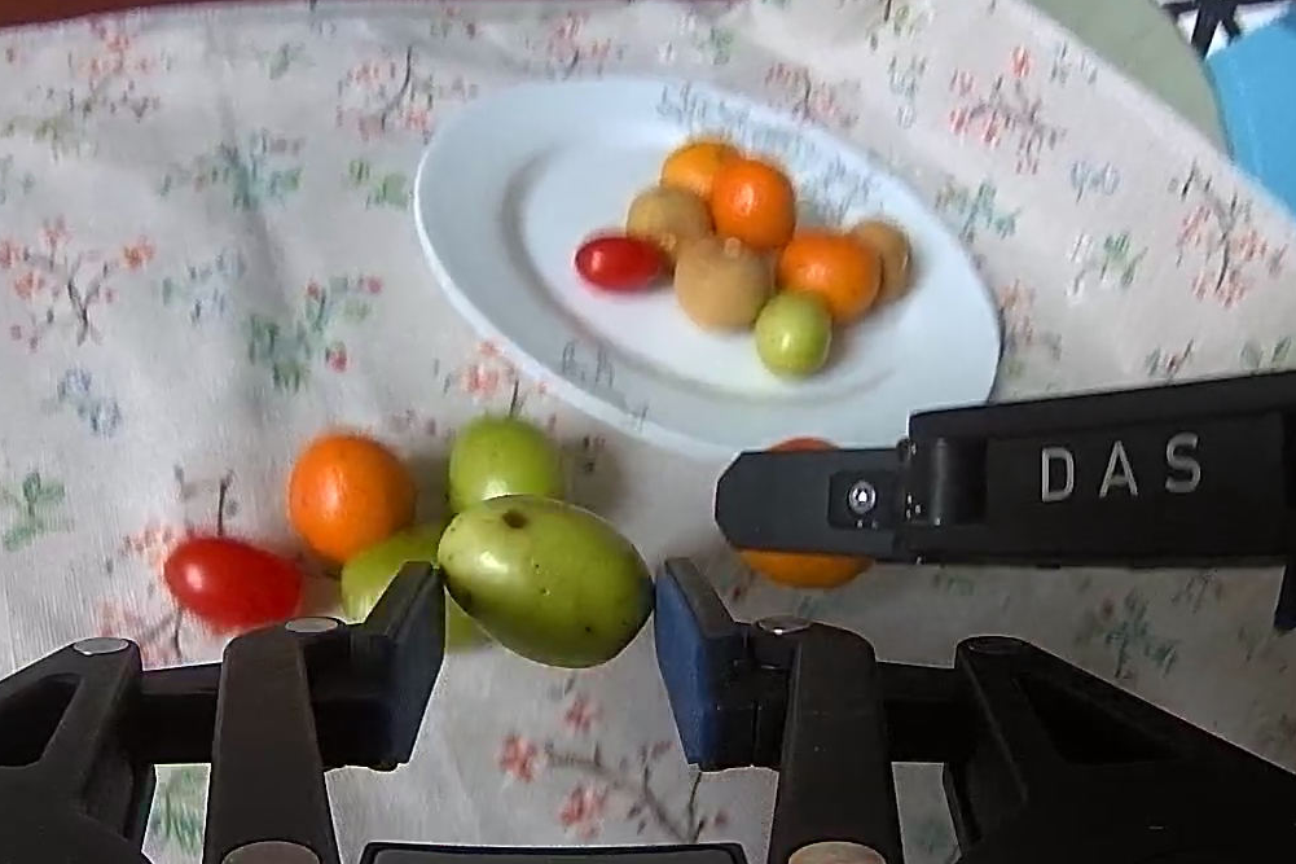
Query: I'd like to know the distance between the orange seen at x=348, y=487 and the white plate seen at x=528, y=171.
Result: 6.6 inches
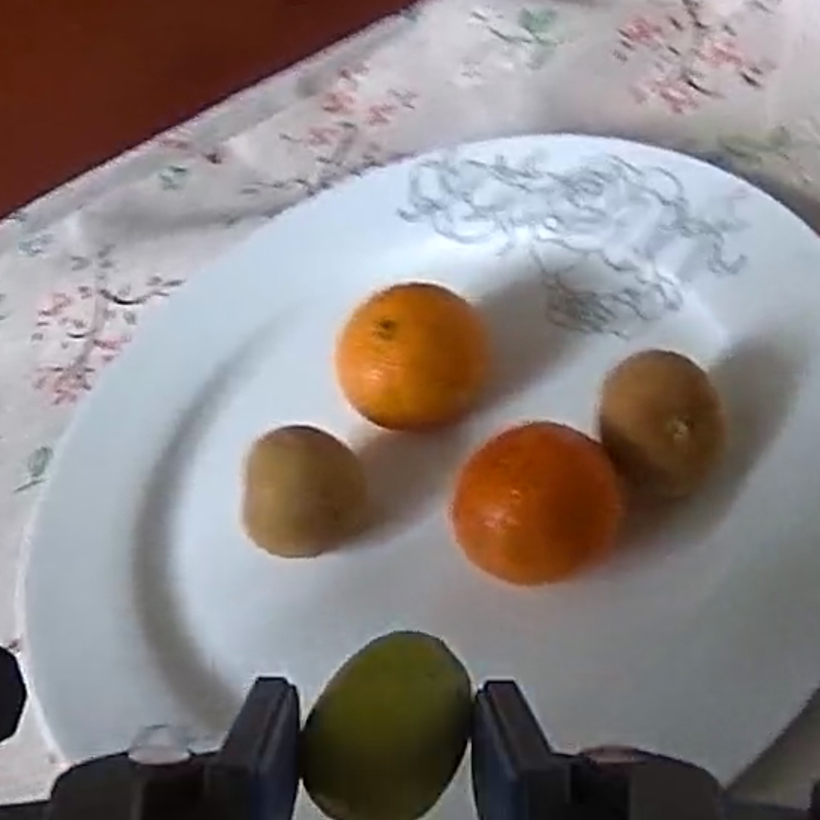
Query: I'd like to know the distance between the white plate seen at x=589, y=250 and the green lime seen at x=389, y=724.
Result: 6.6 inches
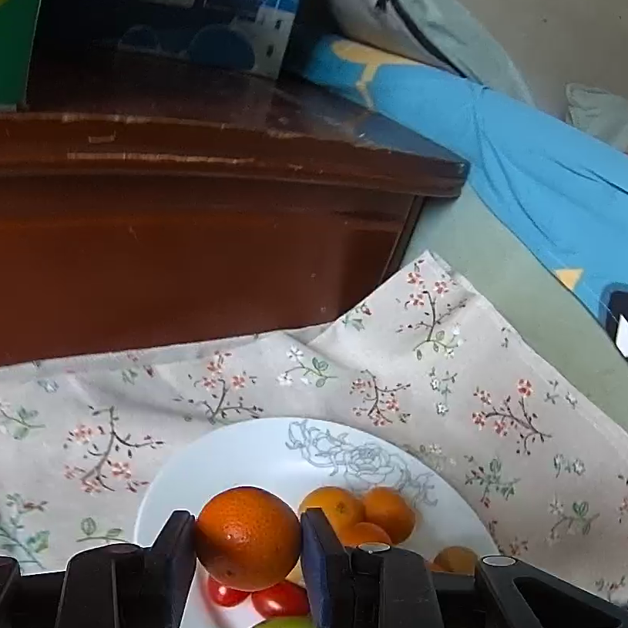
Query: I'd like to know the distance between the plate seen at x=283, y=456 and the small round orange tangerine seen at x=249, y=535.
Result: 7.6 inches
